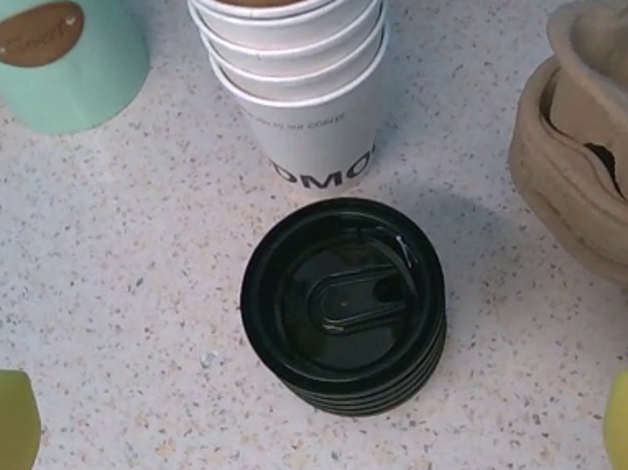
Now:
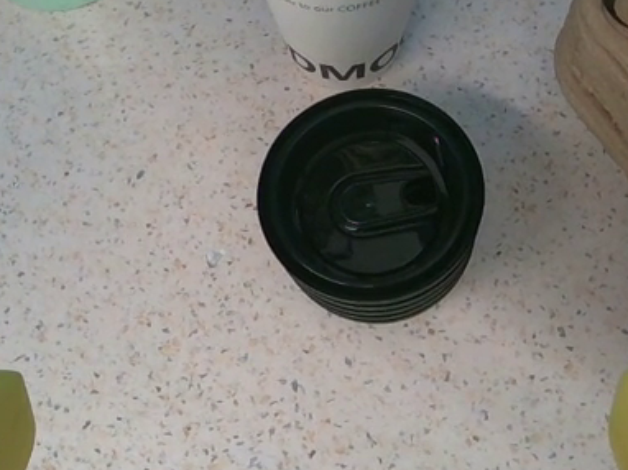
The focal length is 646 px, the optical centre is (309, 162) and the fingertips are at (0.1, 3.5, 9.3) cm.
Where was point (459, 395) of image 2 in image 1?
out of view
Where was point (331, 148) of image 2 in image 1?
[309, 253]
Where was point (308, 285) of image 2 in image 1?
[289, 382]
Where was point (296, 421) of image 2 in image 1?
out of view
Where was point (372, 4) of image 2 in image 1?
[337, 120]
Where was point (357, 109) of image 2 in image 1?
[329, 216]
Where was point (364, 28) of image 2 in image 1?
[333, 141]
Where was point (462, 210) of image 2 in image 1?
[425, 304]
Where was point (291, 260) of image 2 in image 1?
[273, 359]
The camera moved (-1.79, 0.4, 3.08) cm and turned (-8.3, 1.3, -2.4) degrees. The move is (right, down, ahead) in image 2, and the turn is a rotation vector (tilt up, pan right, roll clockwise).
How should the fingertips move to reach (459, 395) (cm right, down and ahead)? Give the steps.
Match in image 1: out of view, so can't triangulate
Estimated depth: about 28.5 cm
Right of the camera = (x - centre x) * depth / focal length = (459 - 309) * 28.5 / 646 = 6.6 cm
Down from the camera = (y - centre y) * depth / focal length = (395 - 162) * 28.5 / 646 = 10.3 cm
Offset = (right, down, depth) - fingertips = (6.6, 10.3, 28.5) - (0.1, 3.5, 9.3) = (6.5, 6.8, 19.2) cm
Would closing now pinch that exact spot? no
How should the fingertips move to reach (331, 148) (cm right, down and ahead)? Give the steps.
Match in image 1: (309, 253)
Lens distortion: small
Without the rotation = (309, 253) rotated by (8.3, -1.3, 2.4) degrees = (293, 158)
Parallax in x = 293 - 331 = -38 px
Pixels from centre = 293 - 309 = -16 px
Depth = (focal length * move right - pixels from centre * move ahead) / parallax = (646 * (-1.79) - (-16) * 3.08) / (-38) = (-1156.34 - (-49.28)) / (-38) = -1107.06 / (-38) = 29.1 cm
Right of the camera = (x - centre x) * depth / focal length = (331 - 309) * 29.1 / 646 = 1.0 cm
Down from the camera = (y - centre y) * depth / focal length = (148 - 162) * 29.1 / 646 = -0.6 cm
Offset = (right, down, depth) - fingertips = (1.0, -0.6, 29.1) - (0.1, 3.5, 9.3) = (0.9, -4.1, 19.8) cm
Would closing now pinch that exact spot? no
